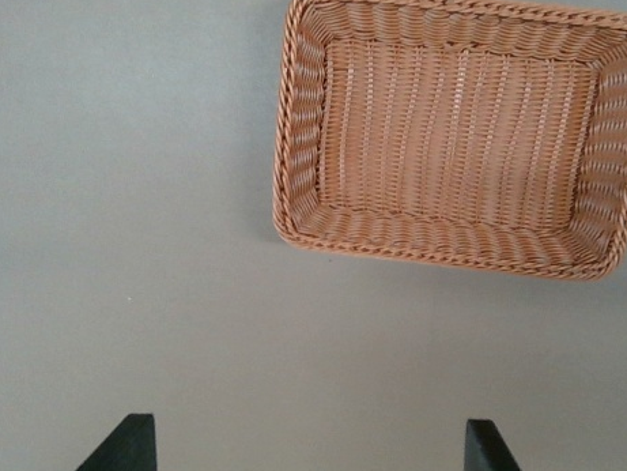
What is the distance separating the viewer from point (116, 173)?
1.926 feet

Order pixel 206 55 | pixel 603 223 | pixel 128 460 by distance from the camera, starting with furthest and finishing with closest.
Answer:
1. pixel 206 55
2. pixel 603 223
3. pixel 128 460

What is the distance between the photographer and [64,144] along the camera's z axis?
58.6 cm

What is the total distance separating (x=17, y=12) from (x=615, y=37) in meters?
0.590

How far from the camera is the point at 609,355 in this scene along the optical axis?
1.890 ft

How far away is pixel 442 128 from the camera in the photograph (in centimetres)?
54.3

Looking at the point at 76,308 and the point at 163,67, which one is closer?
the point at 163,67

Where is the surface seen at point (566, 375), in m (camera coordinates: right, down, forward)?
(0.292, 0.161, 0.585)

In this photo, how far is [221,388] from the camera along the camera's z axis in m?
0.629

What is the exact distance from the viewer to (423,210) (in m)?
0.564

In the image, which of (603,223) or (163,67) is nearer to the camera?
(603,223)

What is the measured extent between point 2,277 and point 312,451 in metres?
0.417

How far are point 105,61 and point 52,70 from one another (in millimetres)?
58

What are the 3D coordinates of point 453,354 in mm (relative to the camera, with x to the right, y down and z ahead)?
(161, 137, 594)

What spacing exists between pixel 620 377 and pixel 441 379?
20.6 centimetres

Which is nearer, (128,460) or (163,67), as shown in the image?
(128,460)

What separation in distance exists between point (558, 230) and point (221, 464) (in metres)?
0.486

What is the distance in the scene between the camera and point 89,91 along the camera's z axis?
0.572 metres

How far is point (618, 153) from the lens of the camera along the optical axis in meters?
0.492

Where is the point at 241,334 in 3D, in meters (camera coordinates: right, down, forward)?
(-0.083, 0.114, 0.613)

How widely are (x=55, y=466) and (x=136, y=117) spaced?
1.472 ft

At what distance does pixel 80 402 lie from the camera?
650 mm

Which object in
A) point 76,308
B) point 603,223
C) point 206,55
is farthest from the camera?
point 76,308
